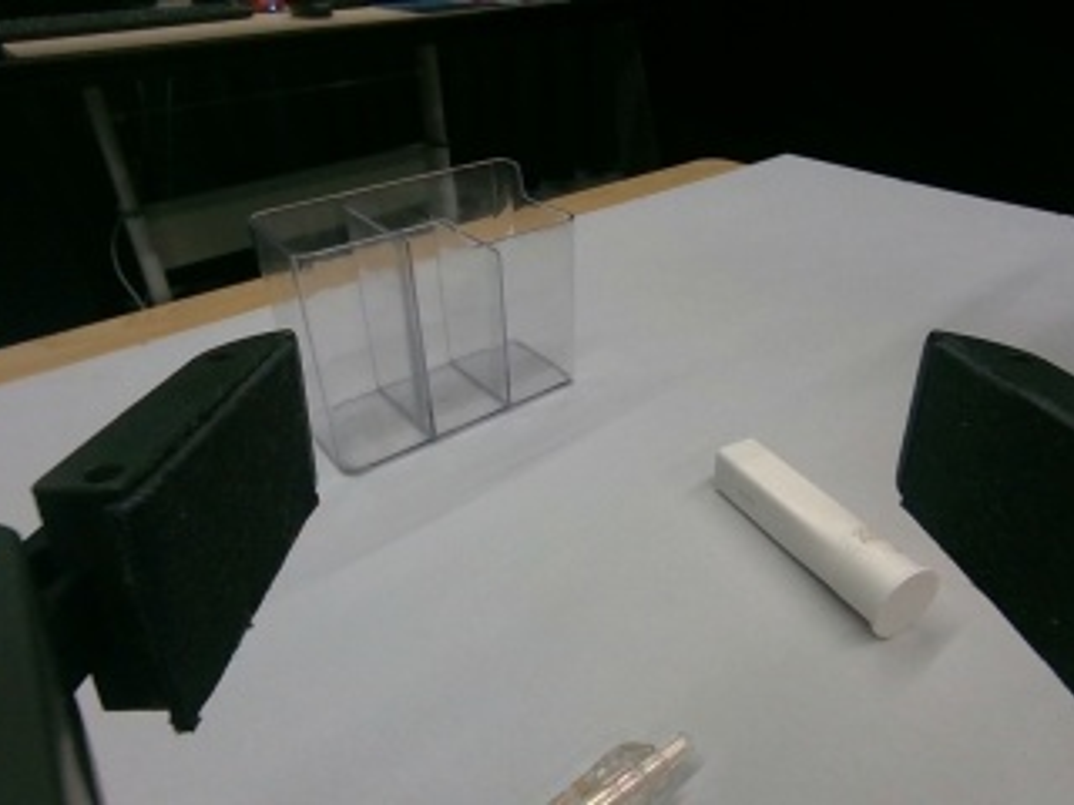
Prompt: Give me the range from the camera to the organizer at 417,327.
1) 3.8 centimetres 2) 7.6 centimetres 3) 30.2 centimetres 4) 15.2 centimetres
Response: 3

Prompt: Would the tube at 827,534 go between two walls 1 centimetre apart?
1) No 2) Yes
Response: 1

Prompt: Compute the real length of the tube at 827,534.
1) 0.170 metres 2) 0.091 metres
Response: 2

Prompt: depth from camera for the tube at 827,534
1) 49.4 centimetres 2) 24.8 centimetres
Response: 2

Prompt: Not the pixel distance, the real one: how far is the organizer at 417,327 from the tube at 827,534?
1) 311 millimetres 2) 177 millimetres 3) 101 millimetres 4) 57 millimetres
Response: 2

